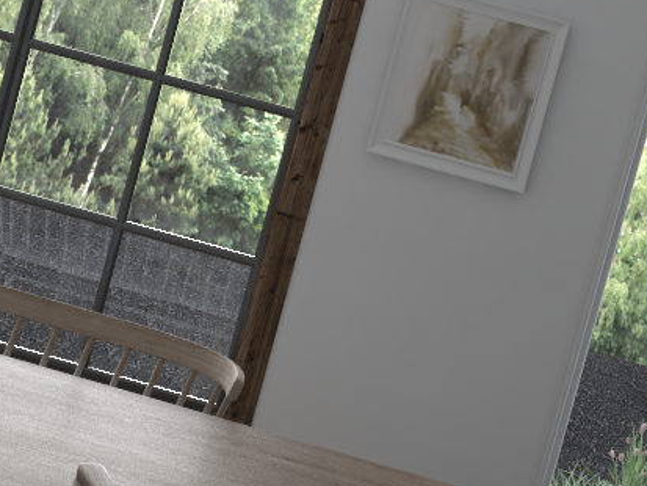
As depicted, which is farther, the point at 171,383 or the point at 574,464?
the point at 574,464

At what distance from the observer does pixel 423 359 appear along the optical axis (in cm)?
378

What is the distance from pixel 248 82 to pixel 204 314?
669 millimetres

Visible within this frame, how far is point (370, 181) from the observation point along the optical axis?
12.3ft

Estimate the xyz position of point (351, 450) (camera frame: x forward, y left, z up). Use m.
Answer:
(3.83, -0.08, -0.56)

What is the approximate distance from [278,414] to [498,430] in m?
0.60

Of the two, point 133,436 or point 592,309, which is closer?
point 133,436

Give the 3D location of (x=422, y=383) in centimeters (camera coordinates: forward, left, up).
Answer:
(378, -27, -37)

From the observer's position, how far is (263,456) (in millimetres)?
2517

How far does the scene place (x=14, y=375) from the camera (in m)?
2.60

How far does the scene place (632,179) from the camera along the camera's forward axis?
12.0 feet

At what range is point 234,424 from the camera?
2.66m

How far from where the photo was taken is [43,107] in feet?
13.0

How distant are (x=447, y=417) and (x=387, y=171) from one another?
0.68 metres

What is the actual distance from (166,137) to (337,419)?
36.2 inches

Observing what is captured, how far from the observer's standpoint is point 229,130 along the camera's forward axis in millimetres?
3906

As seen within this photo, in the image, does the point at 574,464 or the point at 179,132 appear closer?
the point at 179,132

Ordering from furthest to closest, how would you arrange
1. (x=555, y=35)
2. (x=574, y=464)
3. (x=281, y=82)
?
(x=574, y=464), (x=281, y=82), (x=555, y=35)

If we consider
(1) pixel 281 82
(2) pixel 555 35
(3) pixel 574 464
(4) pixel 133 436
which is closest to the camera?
(4) pixel 133 436

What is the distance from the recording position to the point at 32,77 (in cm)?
395

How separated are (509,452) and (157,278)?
109 centimetres

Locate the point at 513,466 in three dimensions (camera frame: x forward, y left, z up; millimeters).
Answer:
(3786, -513, -596)

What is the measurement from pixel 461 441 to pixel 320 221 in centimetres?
70
